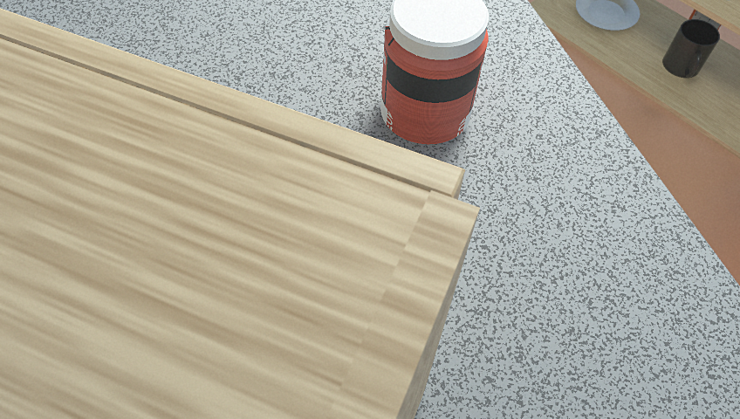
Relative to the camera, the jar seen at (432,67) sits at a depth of 0.426 m.
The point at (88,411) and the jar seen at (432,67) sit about 0.314 m from each other.
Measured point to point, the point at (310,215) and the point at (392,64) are 0.255 m apart.
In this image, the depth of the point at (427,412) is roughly 0.386 m.
